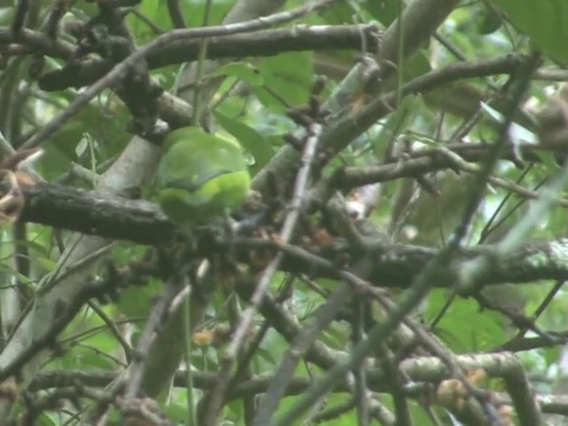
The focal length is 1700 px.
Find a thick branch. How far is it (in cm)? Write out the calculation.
Location: (224, 51)
Edges: (43, 75), (375, 30)
Apparent span = sqrt((375 - 43)**2 + (75 - 30)**2) = 335 px
True span ~ 27.0 cm
Depth = focal length * true span / apparent span = 1700 * 27.0 / 335 = 137.0 cm
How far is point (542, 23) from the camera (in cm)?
106.6
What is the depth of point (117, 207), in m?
1.24
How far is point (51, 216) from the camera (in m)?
1.25
